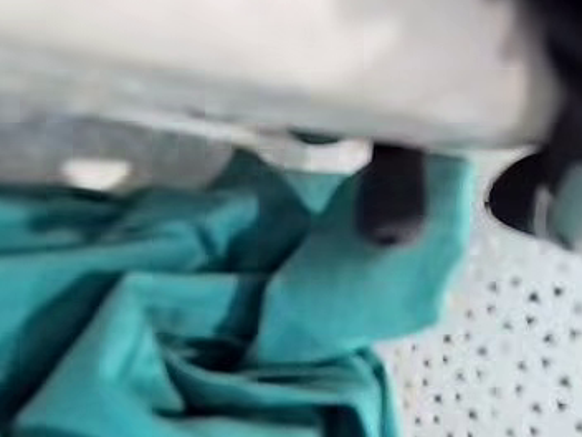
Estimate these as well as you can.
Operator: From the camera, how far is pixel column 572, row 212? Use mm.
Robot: 85 mm
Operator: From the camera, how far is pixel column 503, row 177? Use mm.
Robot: 105 mm
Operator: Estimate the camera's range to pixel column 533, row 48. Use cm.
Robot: 6 cm
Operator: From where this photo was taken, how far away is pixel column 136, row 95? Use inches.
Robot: 3 in
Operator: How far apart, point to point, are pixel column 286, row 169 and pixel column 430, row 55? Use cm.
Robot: 10 cm
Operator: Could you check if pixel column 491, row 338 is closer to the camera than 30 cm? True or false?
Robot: true
